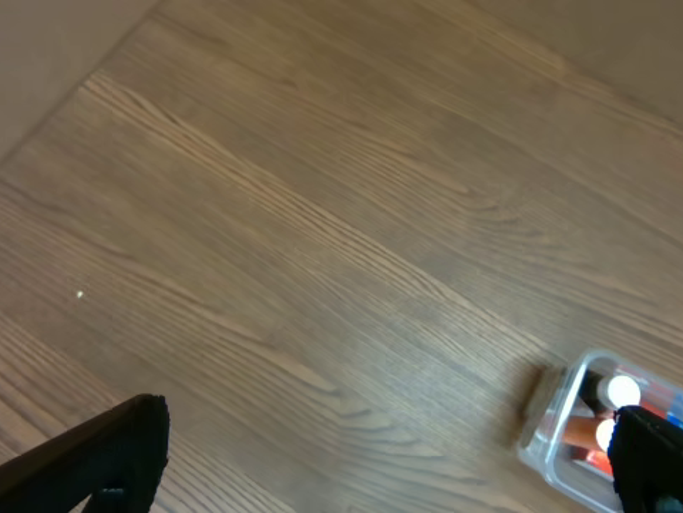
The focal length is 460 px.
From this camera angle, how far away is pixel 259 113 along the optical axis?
1.912ft

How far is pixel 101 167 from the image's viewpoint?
0.56 meters

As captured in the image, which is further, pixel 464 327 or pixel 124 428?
pixel 464 327

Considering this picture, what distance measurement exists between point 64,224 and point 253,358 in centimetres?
25.9

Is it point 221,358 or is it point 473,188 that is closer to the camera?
point 221,358

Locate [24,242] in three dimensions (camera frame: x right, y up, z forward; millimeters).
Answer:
(-342, 15, 536)

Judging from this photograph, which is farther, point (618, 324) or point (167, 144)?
point (167, 144)

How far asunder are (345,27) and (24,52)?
1.289 feet

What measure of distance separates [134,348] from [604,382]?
46.7 cm

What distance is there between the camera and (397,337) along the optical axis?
0.51 meters

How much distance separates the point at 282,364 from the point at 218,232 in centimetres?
16.5

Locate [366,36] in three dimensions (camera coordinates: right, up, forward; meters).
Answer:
(0.034, 0.293, 0.615)

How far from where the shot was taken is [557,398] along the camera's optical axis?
431 mm

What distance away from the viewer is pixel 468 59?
60.9cm

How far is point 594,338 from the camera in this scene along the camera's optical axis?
0.51 metres

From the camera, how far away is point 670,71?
56.5 centimetres

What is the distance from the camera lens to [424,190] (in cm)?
55.8
